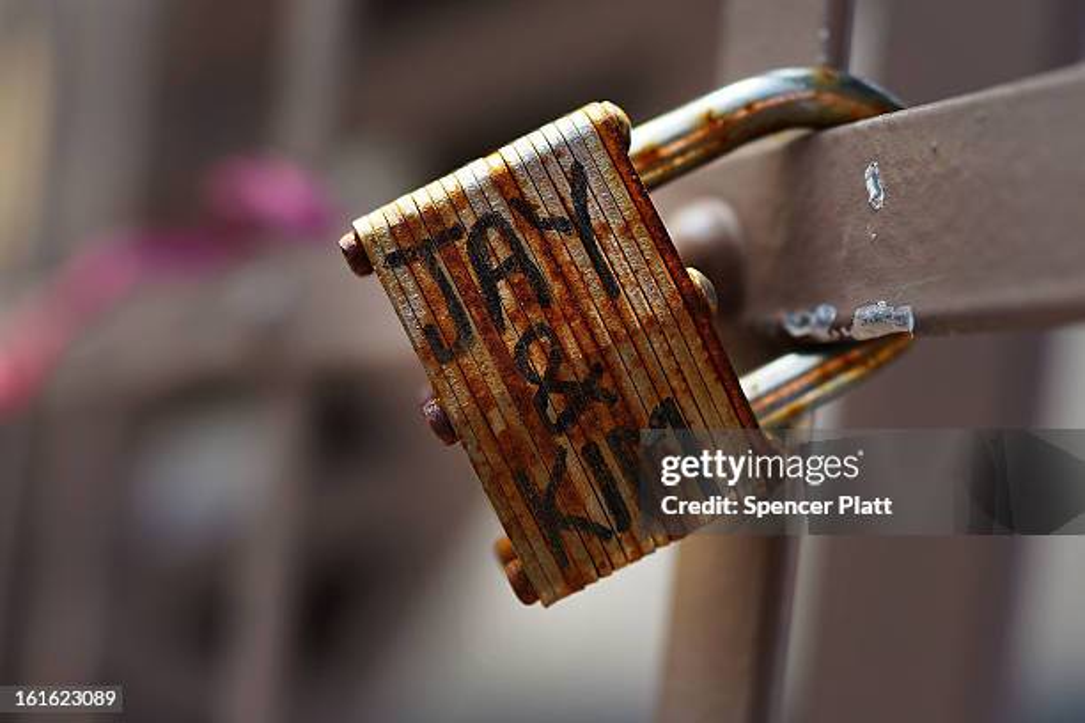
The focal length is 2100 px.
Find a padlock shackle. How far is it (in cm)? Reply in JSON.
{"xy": [750, 117], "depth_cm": 20.3}
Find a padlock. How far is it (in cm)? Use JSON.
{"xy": [591, 319], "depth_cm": 19.0}
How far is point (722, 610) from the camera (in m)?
0.22
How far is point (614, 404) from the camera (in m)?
0.19
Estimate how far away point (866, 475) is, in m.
0.19
